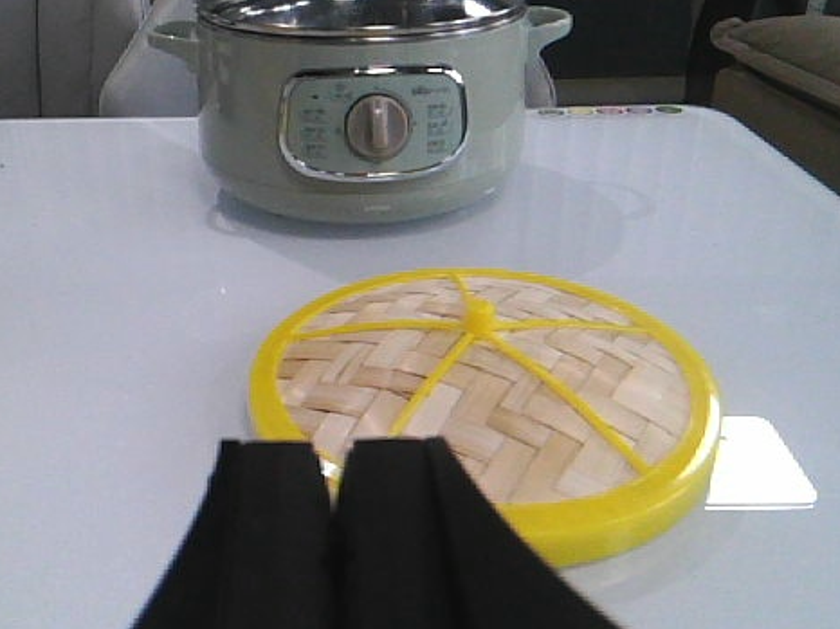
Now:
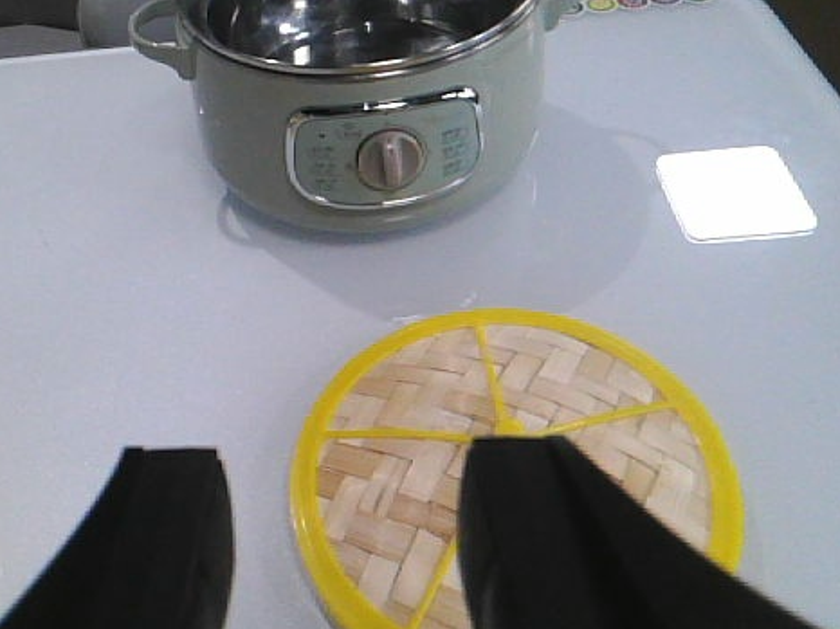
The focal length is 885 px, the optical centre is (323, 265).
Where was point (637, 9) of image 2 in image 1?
[614, 116]
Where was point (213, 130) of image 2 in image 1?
[212, 117]
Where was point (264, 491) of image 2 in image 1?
[222, 394]
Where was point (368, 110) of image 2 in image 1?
[359, 73]
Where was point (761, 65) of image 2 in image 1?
[731, 150]
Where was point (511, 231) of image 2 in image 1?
[491, 236]
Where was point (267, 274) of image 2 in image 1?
[249, 253]
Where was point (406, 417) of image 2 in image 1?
[376, 320]
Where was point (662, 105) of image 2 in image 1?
[638, 169]
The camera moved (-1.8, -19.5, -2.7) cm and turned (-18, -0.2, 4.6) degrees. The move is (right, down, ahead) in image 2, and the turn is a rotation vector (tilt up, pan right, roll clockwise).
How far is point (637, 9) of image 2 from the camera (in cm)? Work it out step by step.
Match in image 1: (614, 116)
Lens distortion: small
Corrected for the turn = (614, 116) rotated by (18, 0.2, -4.6) degrees = (625, -224)
Shift in y = -224 - 9 = -233 px
Pixels from centre = -224 - 265 = -489 px
Depth = (focal length * move down - pixels from centre * move ahead) / shift = (885 * (-19.5) - (-489) * (-2.7)) / (-233) = (-17257.5 - 1320.3) / (-233) = -18577.8 / (-233) = 79.7 cm
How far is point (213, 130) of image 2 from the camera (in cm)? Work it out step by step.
Match in image 1: (212, 117)
Lens distortion: small
Corrected for the turn = (212, 117) rotated by (18, 0.2, -4.6) degrees = (178, -184)
Shift in y = -184 - 130 = -314 px
Pixels from centre = -184 - 265 = -449 px
Depth = (focal length * move down - pixels from centre * move ahead) / shift = (885 * (-19.5) - (-449) * (-2.7)) / (-314) = (-17257.5 - 1212.3) / (-314) = -18469.8 / (-314) = 58.8 cm
